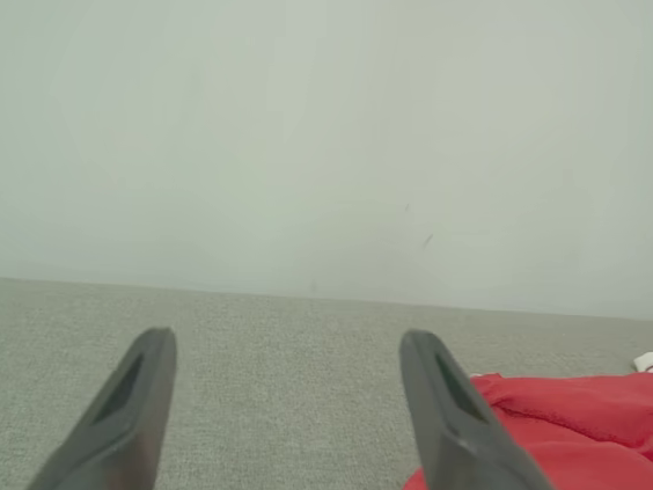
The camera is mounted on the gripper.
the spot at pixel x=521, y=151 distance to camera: 63 cm
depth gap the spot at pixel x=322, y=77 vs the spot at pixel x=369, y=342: 18 cm
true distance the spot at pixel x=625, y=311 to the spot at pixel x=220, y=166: 52 cm
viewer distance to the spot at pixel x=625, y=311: 73 cm
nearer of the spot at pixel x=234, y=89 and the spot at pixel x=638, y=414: the spot at pixel x=638, y=414
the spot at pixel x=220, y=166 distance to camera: 57 cm
